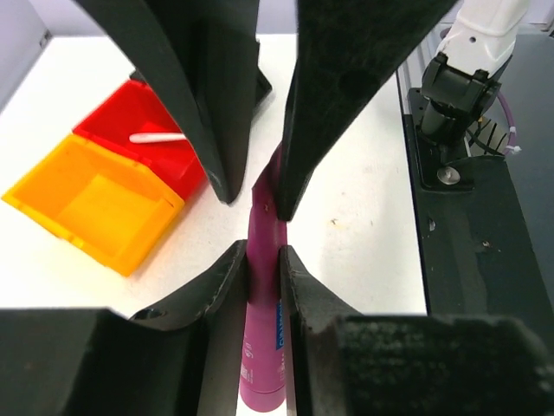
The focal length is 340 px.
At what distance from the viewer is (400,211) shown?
0.455 metres

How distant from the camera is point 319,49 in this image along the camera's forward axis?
6.0 centimetres

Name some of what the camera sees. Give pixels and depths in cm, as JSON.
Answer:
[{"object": "black mounting rail", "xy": [485, 243], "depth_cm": 42.4}, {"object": "orange bin", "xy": [86, 199], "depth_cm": 49.3}, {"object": "red bin", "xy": [120, 117], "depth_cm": 51.3}, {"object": "white toothbrush", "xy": [158, 137], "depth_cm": 51.1}, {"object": "pink-magenta toothpaste tube", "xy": [263, 286], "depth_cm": 13.5}]

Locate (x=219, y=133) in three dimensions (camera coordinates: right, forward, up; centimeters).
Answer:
(-1.7, 10.2, 2.4)

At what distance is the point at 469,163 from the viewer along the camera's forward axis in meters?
0.479

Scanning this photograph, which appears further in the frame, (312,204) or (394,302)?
(312,204)

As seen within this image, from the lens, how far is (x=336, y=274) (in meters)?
0.417

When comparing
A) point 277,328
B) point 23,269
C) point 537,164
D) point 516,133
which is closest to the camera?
point 277,328

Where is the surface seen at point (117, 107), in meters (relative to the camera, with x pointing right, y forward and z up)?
(-0.234, 0.501, 0.155)

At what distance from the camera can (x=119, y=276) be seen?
17.08 inches

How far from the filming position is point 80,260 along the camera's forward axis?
1.470 ft

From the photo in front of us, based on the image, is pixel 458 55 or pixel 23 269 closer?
pixel 458 55

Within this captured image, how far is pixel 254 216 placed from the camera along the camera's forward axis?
0.127m

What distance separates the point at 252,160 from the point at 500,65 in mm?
328

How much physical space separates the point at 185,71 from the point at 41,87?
0.727 meters

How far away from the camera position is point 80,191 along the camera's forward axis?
49.9 cm

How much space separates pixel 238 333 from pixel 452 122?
1.490 ft

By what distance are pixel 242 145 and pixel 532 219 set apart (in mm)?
466
